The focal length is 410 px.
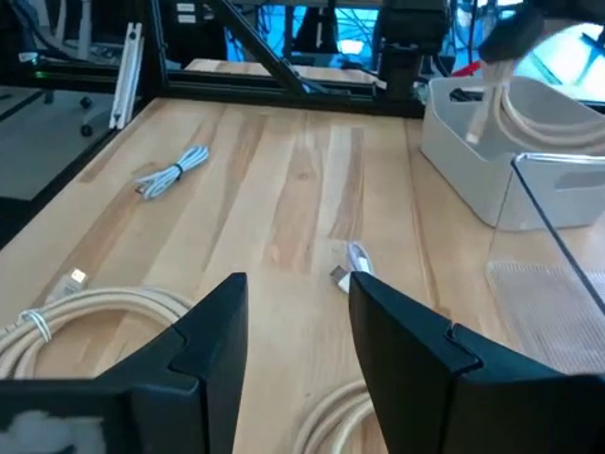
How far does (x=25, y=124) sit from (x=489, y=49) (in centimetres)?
263.4

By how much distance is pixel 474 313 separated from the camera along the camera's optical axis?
1.058ft

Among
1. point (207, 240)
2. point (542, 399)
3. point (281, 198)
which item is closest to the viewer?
point (542, 399)

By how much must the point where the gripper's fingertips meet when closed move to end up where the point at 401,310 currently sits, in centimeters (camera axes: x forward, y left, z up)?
(-2.4, -1.9, 0.1)

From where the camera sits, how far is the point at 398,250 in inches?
14.69

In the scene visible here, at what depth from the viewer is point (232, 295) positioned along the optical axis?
9.0 cm

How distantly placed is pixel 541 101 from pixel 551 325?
0.869 feet

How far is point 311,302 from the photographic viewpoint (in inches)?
12.60

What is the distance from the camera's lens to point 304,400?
259 mm

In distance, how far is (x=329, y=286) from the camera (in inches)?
13.12

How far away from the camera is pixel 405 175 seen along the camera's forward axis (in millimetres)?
470

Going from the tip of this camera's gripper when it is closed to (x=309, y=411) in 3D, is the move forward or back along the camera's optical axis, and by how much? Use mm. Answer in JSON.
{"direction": "forward", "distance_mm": 144}

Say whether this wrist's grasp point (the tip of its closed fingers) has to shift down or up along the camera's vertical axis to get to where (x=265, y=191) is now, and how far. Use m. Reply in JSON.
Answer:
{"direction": "up", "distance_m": 0.056}

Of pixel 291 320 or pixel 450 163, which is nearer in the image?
pixel 291 320

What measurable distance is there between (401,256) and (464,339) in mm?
297

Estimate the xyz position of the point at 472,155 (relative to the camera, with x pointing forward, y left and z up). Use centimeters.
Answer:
(40.6, -16.1, 6.8)

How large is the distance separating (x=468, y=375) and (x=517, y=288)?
0.320 m

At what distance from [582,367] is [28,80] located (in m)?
0.780

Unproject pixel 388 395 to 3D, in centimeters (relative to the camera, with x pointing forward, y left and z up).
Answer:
(9.1, -1.9, -3.7)

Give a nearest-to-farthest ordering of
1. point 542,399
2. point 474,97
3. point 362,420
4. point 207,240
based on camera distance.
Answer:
point 542,399 < point 362,420 < point 207,240 < point 474,97

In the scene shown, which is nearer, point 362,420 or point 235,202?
point 362,420

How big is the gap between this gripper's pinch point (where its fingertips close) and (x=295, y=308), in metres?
0.209

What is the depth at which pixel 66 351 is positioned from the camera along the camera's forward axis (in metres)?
0.269

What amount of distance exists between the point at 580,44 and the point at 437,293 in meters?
4.482

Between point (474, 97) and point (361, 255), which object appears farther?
point (474, 97)

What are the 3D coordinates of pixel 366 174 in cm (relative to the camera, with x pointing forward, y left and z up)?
(46.6, -7.0, 5.8)

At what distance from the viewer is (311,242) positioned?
372 millimetres
